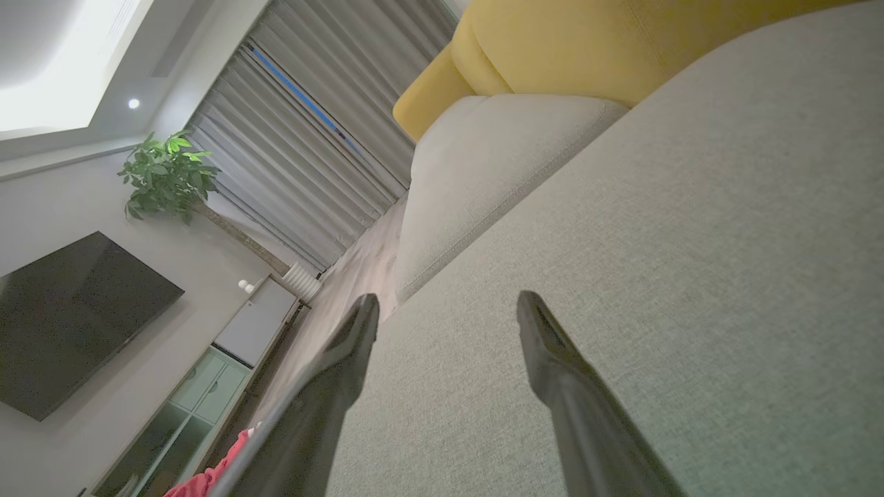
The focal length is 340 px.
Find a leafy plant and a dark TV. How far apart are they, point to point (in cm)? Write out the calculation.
Leafy plant: pixel (169, 177), depth ≈ 284.1 cm
Dark TV: pixel (68, 324), depth ≈ 191.1 cm
Difference in the image plane ≈ 114.1 cm
Depth difference = 284.1 − 191.1 = 93.0 cm
Total distance = √(difference in the image plane² + depth difference²) = √(114.1² + 93.0²) = 147.2 cm
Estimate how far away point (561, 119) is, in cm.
61.6
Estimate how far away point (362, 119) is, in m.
3.47
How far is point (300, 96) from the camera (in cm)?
335.5
